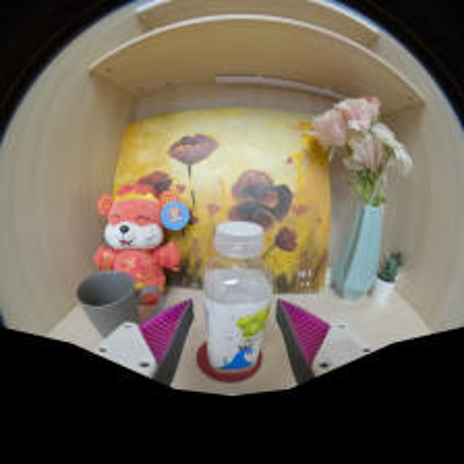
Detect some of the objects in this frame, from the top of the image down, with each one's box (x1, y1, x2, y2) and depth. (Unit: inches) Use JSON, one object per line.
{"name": "pink artificial flower", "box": [336, 97, 379, 135], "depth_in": 7.4}
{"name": "yellow flower painting", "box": [114, 108, 331, 292], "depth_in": 13.4}
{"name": "pink artificial flower", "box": [313, 110, 346, 147], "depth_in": 9.1}
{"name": "pink artificial flower", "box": [344, 135, 385, 172], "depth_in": 9.1}
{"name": "red plush toy", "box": [93, 184, 180, 290], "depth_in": 10.3}
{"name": "light blue vase", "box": [334, 205, 381, 300], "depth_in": 11.2}
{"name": "clear plastic bottle", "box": [203, 222, 273, 373], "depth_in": 5.2}
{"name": "gray mug", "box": [77, 271, 164, 338], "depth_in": 8.3}
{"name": "red round coaster", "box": [197, 342, 263, 383], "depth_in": 8.0}

